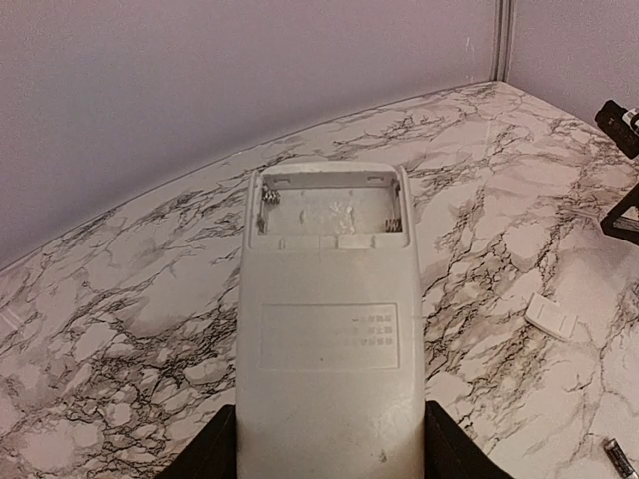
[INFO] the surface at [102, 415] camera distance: 22.7 centimetres.
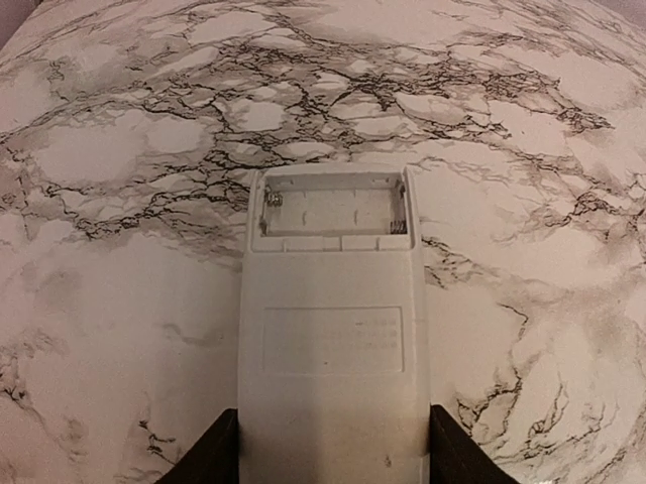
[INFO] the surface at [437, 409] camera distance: 8.5 centimetres.
